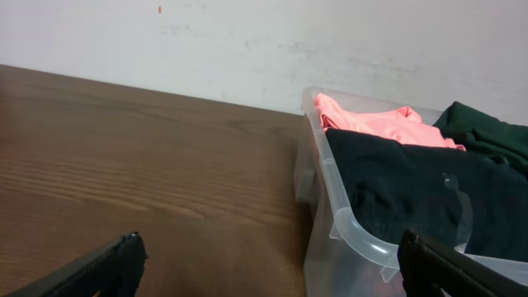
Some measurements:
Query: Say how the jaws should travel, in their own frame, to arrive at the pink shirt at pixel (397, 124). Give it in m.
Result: The TCP reaches the pink shirt at pixel (397, 124) after a tool-frame translation of 0.158 m right, 0.043 m down and 0.230 m forward.
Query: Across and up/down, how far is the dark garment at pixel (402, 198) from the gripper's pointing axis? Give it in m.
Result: The sideways and vertical offset from the gripper's axis to the dark garment at pixel (402, 198) is 0.105 m right and 0.051 m down.
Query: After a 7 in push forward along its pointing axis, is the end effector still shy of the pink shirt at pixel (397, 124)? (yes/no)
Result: yes
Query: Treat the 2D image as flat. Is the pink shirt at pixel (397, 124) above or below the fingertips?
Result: The pink shirt at pixel (397, 124) appears above the fingertips in the 2D image.
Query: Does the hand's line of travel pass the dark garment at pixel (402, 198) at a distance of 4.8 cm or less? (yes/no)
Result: no
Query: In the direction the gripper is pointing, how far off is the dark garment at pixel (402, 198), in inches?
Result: It's 3.7 in.
